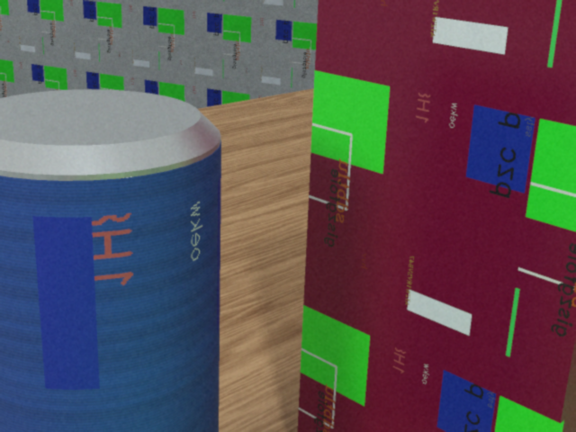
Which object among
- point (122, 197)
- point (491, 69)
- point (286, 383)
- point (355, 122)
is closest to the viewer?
point (122, 197)

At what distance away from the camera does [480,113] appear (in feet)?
0.642

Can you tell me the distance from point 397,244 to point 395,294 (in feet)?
0.047

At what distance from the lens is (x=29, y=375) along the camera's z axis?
157 mm

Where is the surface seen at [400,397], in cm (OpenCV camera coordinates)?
(3.1, 5.0, 23.4)

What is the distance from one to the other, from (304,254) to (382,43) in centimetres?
24.5

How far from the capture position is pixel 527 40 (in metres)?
0.183

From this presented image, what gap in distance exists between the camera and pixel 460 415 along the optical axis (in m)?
0.220

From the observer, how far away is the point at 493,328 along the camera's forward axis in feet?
0.678

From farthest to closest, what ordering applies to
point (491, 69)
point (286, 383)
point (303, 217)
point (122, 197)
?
point (303, 217) → point (286, 383) → point (491, 69) → point (122, 197)

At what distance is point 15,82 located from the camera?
10.528 feet

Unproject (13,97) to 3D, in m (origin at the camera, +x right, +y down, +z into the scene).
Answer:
(-0.057, -0.025, 0.176)

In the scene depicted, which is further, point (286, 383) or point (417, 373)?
point (286, 383)

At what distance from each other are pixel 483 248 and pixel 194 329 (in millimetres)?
76

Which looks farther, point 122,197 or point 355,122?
point 355,122

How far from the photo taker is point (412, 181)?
21.4cm

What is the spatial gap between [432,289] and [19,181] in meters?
0.113

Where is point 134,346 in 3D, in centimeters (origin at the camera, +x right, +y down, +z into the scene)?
(-2.8, 2.4, 15.7)

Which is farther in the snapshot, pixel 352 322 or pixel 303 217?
pixel 303 217

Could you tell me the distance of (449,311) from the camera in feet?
0.705

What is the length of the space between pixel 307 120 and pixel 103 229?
0.580 metres

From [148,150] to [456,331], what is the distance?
4.03 inches

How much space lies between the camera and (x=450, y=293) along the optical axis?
0.700 ft
